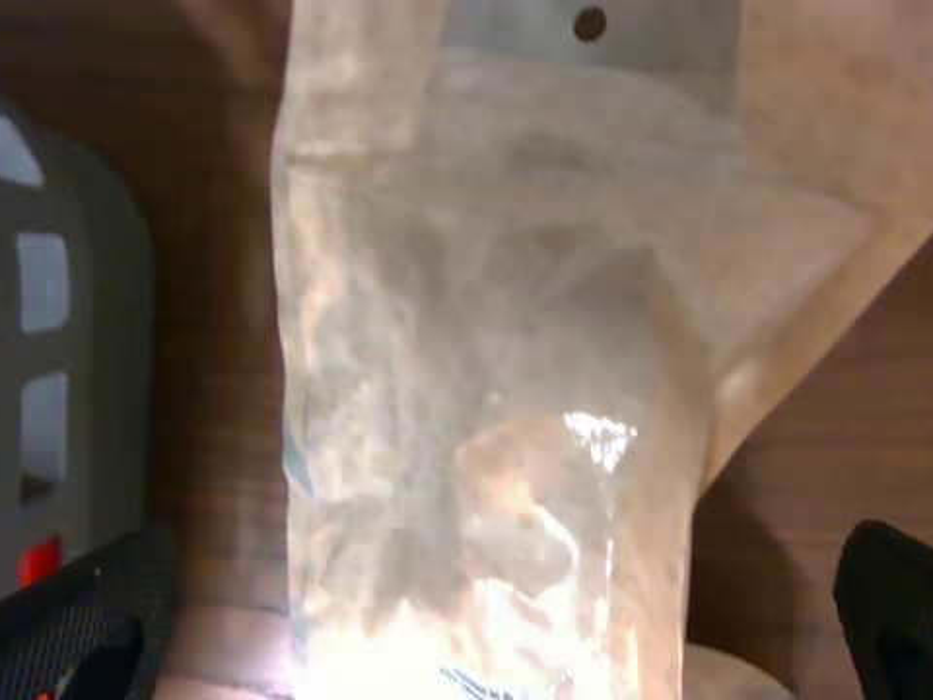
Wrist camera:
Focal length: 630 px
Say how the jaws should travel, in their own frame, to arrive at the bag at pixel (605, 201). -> right by 0.8 in / up by 1.7 in / forward by 2.7 in
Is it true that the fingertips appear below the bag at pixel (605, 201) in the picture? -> yes
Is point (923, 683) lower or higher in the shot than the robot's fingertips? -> lower
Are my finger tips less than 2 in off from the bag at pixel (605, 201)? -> no
